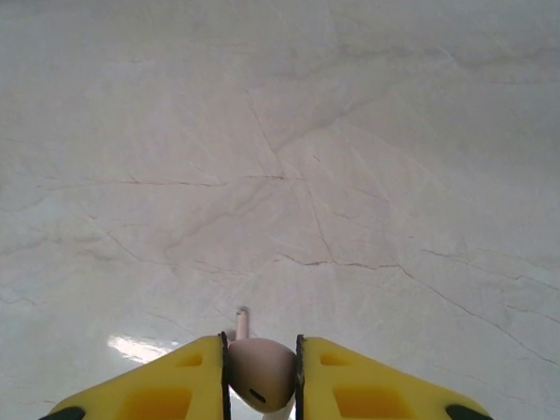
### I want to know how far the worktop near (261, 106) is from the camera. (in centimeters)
25.5 cm

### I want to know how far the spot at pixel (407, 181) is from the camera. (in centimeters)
23.9 cm

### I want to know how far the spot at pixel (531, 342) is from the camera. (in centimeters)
22.6 cm

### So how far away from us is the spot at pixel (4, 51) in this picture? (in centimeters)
29.1 cm

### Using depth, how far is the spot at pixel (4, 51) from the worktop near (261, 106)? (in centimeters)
19.9 cm

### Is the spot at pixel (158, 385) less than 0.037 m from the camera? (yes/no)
no

